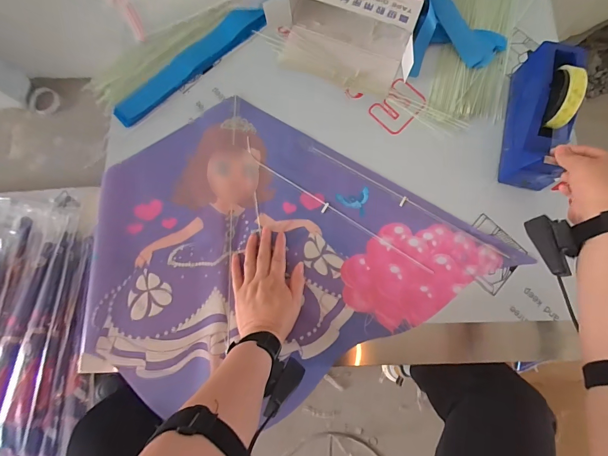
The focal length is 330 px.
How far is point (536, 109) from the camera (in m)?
0.470
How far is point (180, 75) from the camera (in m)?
0.565
